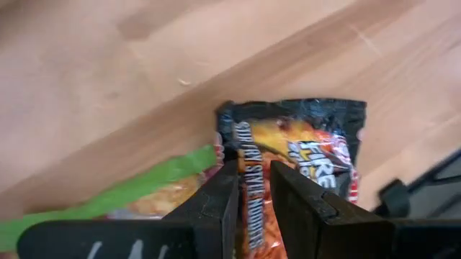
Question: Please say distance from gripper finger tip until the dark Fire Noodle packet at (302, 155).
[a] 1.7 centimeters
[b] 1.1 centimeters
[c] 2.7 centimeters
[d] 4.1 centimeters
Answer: [d]

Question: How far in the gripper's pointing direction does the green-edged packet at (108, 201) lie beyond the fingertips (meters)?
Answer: 0.017 meters

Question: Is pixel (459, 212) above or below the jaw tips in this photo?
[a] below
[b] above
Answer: [a]

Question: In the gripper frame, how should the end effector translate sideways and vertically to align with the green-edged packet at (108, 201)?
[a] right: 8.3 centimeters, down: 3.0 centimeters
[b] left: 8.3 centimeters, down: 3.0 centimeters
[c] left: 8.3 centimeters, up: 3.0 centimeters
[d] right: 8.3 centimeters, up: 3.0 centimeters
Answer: [b]

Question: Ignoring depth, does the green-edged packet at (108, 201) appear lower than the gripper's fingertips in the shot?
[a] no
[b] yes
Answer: [b]

